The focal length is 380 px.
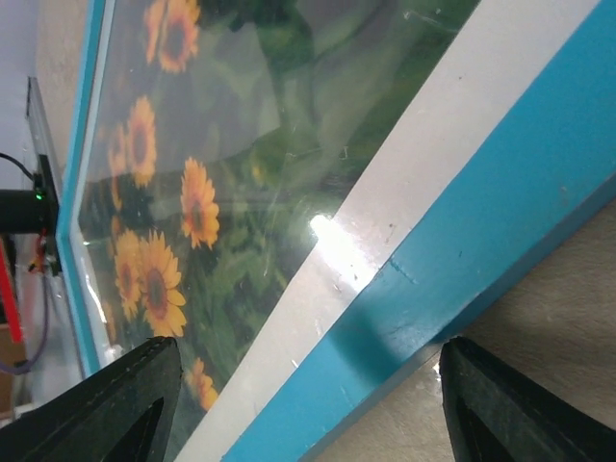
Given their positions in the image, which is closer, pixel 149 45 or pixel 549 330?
pixel 549 330

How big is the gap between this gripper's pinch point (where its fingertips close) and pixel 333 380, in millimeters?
15

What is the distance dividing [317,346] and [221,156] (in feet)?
0.292

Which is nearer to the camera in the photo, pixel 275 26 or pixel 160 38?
pixel 275 26

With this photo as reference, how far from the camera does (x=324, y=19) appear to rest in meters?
0.113

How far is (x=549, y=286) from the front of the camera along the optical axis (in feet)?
0.266

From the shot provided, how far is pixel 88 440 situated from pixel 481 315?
8.5cm

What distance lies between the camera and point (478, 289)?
75 millimetres

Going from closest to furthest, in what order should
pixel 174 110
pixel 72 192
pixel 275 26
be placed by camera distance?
pixel 275 26
pixel 174 110
pixel 72 192

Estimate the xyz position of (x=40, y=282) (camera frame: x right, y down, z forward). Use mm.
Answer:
(-452, 90, 630)

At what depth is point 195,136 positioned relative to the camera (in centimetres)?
17.5

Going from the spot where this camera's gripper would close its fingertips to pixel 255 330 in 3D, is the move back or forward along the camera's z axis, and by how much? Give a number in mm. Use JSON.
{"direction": "forward", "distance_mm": 48}

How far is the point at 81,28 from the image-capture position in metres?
0.377

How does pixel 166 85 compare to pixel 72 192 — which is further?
pixel 72 192

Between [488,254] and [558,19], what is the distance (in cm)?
4.6

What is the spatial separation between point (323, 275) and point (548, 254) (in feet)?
0.200

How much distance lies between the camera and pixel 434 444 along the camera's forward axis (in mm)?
102

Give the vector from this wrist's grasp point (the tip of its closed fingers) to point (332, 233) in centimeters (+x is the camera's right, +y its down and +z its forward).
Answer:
(0.7, -3.2, 1.9)

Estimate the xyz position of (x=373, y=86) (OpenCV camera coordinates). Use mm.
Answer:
(18, -39, 103)

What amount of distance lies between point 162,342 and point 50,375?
682 millimetres

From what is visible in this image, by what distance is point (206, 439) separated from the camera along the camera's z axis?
17.5cm

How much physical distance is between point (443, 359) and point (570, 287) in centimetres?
3.3

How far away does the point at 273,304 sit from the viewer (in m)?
0.135

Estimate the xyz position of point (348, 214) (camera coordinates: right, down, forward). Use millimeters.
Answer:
(12, -4, 110)

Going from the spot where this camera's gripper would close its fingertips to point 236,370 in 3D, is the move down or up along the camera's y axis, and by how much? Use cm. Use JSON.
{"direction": "down", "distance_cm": 2.5}

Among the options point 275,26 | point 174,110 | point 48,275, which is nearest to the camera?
point 275,26

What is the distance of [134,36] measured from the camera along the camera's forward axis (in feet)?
0.763
